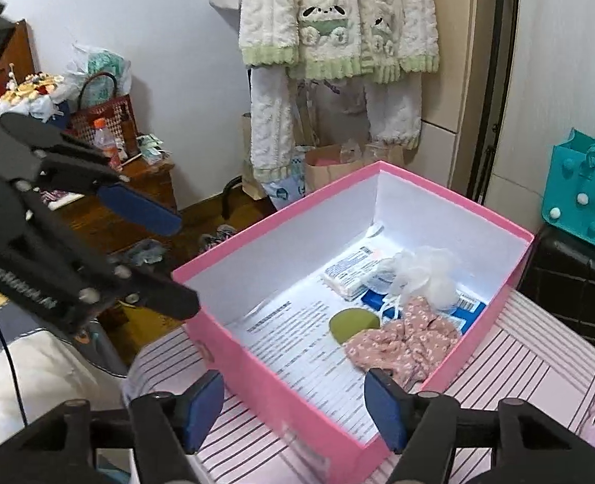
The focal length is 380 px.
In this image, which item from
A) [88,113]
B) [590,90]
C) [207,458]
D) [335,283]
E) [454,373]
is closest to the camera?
[207,458]

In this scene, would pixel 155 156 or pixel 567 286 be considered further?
pixel 155 156

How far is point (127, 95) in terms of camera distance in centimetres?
115.7

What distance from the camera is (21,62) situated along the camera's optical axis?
2.960 feet

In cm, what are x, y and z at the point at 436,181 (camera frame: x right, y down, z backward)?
(48.9, -22.2, -130.7)

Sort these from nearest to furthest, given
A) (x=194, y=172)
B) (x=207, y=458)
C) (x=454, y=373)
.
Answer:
(x=207, y=458)
(x=454, y=373)
(x=194, y=172)

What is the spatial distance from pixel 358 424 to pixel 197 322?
161 millimetres

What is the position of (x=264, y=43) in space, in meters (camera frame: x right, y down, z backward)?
(-0.072, -0.457, -0.805)

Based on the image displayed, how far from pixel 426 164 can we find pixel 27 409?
53.11 inches

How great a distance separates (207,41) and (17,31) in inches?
28.10

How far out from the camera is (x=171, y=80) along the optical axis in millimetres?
1322

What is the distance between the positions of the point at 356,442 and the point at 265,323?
218 millimetres

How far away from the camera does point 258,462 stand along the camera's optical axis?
11.14 inches

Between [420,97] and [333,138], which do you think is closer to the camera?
[420,97]

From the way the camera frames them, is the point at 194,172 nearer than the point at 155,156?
No

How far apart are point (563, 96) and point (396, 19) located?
492mm

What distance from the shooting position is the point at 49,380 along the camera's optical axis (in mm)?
596

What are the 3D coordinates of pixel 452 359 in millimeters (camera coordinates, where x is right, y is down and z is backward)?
(112, 81, -254)

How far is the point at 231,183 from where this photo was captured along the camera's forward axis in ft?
5.550

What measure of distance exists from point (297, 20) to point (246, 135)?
0.745 m

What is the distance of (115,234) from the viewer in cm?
106.7

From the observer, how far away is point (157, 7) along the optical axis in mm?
1139

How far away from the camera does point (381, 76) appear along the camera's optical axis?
3.283ft
